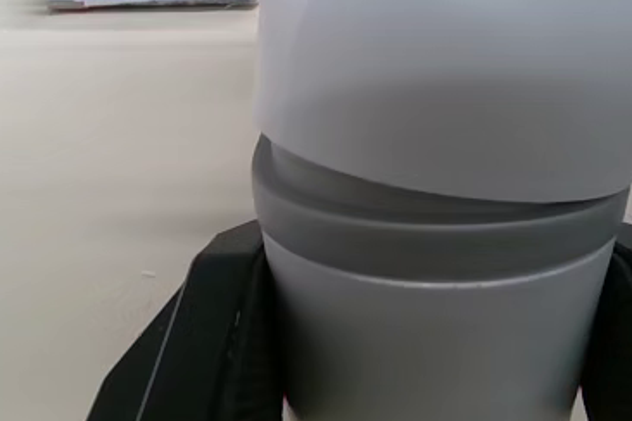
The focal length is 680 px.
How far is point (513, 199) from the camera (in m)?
0.064
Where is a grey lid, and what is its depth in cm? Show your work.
Position in the image: (346, 223)
Endpoints: (254, 197), (596, 248)
Apparent size = √((596 − 254)² + (248 − 197)²) = 346 px
Real size ≈ 3.6 cm
Distance from the camera = focal length × real size ÷ apparent size = 680 × 3.6 ÷ 346 = 7.1 cm
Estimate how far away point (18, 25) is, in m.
0.376
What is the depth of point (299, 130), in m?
0.066
